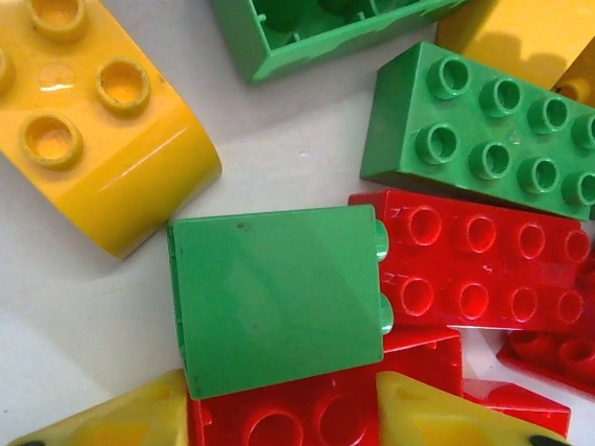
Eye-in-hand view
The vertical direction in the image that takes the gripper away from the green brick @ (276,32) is down.
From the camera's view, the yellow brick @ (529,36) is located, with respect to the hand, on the right.
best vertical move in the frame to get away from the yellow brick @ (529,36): down
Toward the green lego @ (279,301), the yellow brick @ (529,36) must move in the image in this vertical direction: down.
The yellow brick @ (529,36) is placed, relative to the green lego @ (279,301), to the right in this shot.
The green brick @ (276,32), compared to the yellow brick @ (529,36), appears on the left side in the image.
